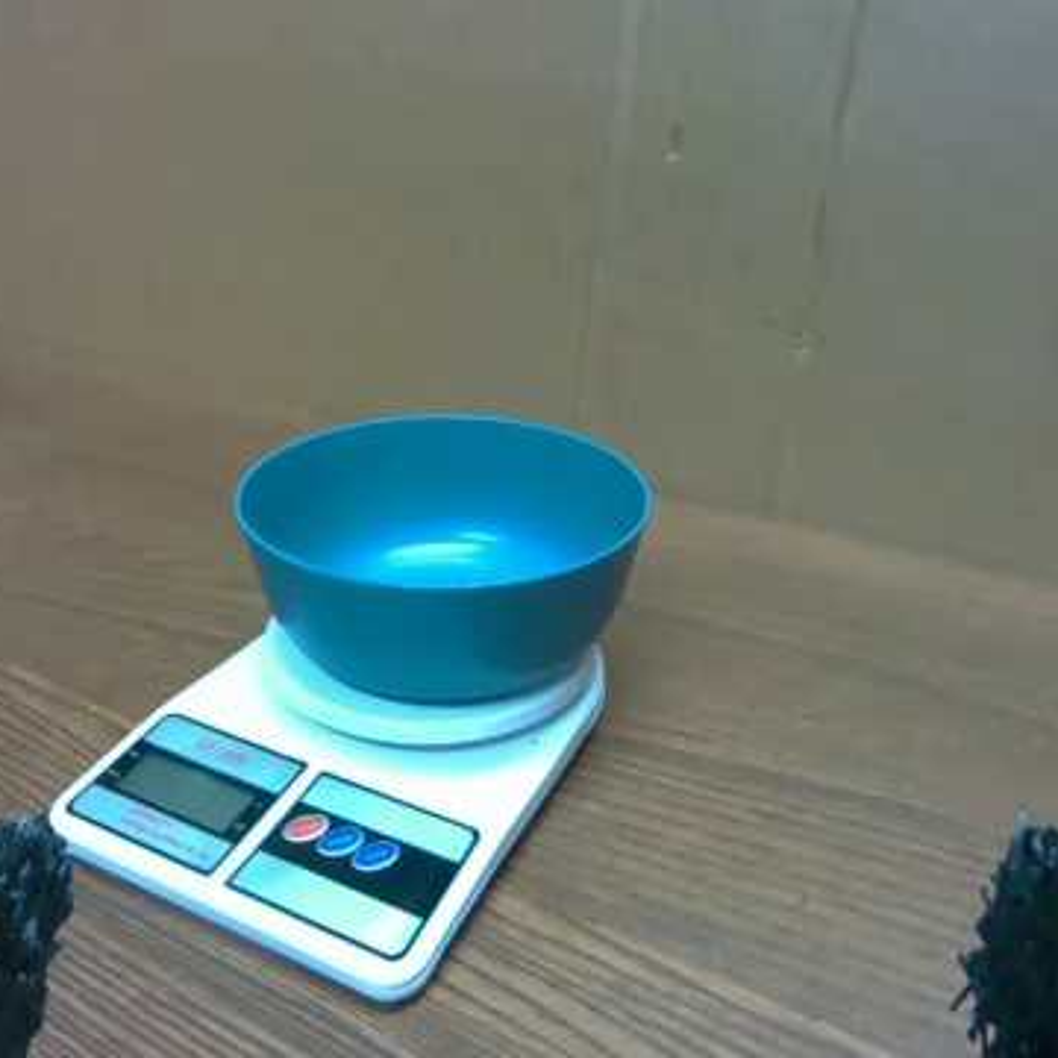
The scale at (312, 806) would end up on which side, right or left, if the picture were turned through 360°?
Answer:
Left.
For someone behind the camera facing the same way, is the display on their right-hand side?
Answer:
No.
